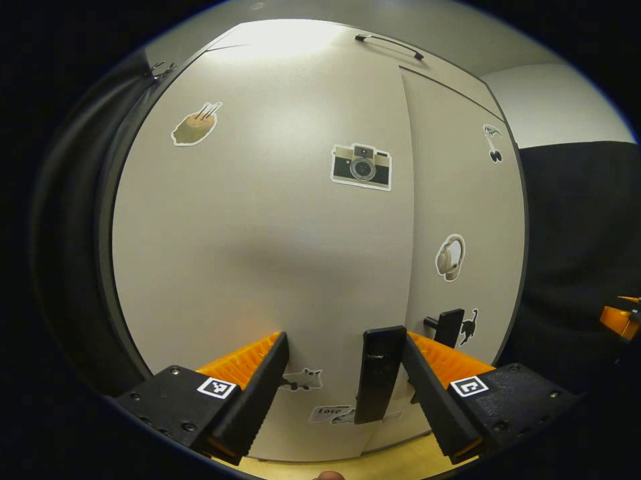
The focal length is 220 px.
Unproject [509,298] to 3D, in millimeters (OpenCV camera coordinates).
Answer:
(284, 101, 217)

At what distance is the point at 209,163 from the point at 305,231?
0.096 meters

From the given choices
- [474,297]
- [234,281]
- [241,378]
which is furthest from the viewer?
[474,297]

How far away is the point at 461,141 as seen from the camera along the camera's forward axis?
19.4 centimetres

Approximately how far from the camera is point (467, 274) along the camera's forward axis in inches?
7.70

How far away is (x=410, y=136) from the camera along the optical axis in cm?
17.8

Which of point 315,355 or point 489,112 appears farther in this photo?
point 489,112

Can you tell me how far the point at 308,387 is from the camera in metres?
0.153

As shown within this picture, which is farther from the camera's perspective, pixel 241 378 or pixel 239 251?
pixel 239 251

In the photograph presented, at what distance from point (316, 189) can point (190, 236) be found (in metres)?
0.102

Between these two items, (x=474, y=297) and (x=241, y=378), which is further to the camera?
(x=474, y=297)

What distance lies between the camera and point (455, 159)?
0.625 feet

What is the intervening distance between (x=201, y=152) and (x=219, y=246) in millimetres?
86

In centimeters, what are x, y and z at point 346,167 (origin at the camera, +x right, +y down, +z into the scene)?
(1.9, -6.5, 15.7)

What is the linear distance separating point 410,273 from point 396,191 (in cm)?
7.9

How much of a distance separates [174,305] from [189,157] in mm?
131

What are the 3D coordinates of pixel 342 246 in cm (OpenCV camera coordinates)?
(1.6, 0.5, 15.7)

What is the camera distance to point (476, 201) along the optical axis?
0.196 m

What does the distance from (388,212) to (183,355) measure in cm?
23.0

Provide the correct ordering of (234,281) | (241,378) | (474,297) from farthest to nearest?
(474,297) → (234,281) → (241,378)

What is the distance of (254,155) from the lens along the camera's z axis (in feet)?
0.475

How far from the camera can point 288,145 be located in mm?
149

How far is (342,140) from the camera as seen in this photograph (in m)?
0.156
